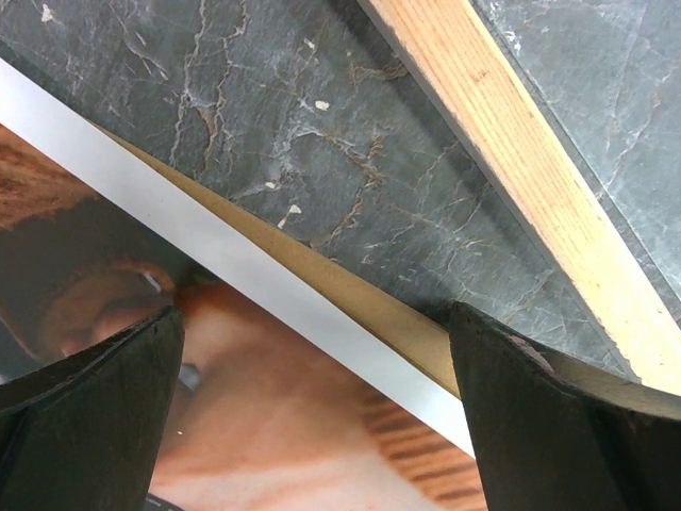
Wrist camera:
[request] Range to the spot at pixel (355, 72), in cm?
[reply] About 12.5 cm.
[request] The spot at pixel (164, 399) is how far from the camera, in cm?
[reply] About 12.6 cm.
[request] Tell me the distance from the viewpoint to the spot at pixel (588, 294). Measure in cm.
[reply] About 13.0 cm.
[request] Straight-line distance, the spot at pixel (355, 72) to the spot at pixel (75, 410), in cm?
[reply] About 10.3 cm.
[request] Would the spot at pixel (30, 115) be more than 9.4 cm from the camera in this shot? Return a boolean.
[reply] True
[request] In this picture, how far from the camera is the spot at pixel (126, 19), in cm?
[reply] About 11.9 cm.
